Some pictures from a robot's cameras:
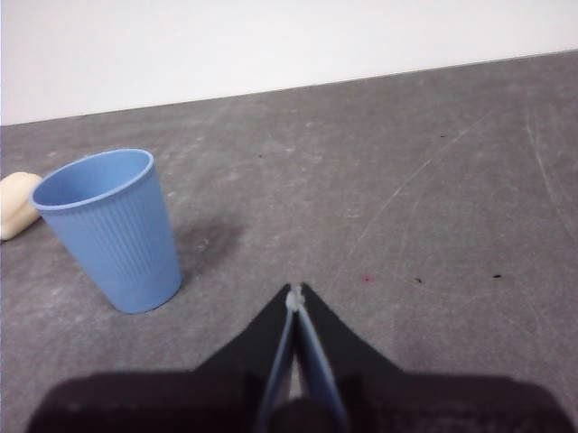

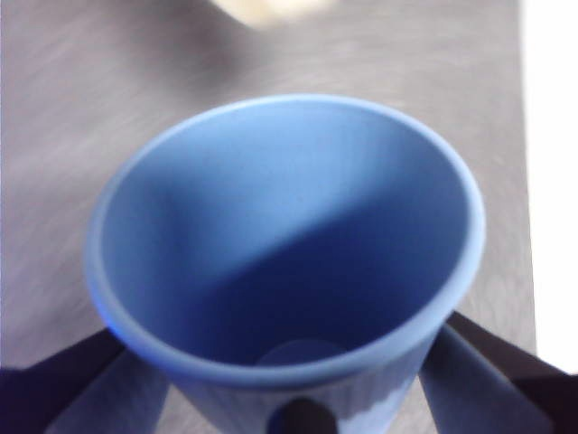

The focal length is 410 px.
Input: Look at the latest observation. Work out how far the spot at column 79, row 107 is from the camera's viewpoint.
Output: 0.17 m
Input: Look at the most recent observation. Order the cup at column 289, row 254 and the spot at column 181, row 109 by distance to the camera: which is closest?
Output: The cup at column 289, row 254
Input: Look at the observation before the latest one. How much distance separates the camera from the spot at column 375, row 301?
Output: 0.28 m
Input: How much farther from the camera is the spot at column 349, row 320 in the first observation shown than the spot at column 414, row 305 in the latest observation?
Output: 0.18 m
